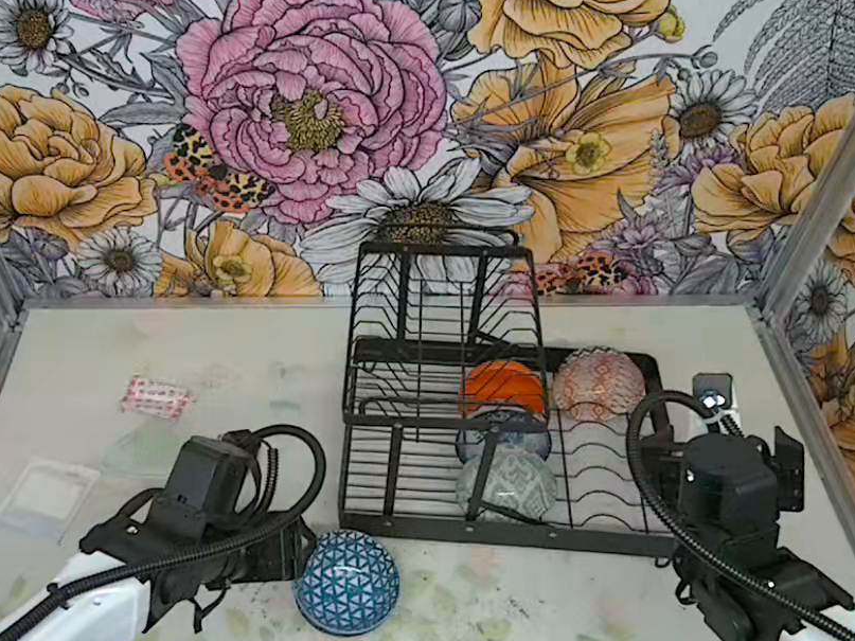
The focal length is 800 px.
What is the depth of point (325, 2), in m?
0.930
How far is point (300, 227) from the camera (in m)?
1.178
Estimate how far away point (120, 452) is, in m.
1.075
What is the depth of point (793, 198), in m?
1.148
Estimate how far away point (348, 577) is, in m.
0.918
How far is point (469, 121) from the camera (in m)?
1.043
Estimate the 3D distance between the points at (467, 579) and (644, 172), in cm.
60.1
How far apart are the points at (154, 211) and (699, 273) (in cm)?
83.4
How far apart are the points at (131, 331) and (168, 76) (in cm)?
38.8
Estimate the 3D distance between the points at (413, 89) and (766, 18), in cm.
42.0
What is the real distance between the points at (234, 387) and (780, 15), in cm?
82.6
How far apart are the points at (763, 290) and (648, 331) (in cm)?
21.4
